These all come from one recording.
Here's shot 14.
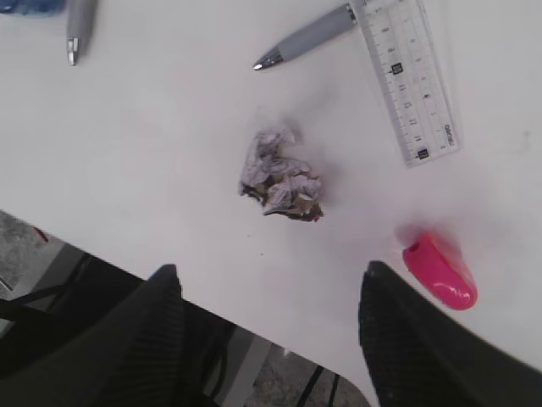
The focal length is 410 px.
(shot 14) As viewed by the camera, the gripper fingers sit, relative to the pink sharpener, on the left.
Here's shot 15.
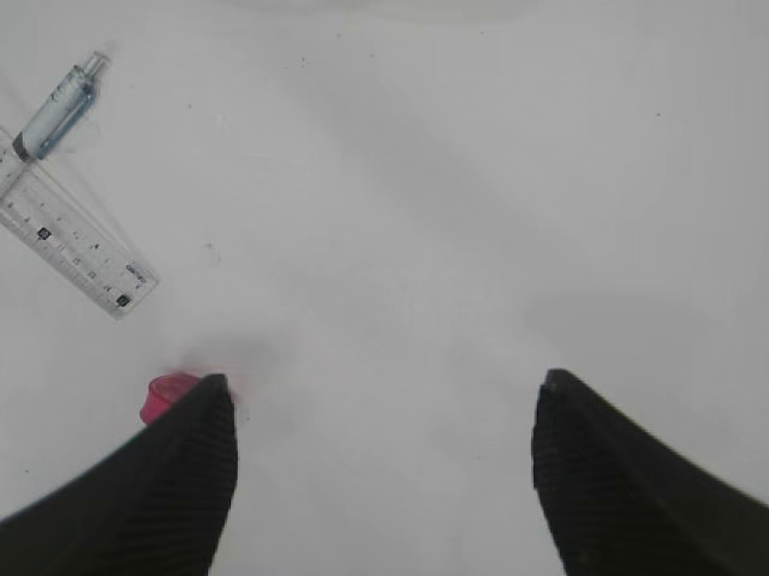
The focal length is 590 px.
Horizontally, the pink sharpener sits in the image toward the left.
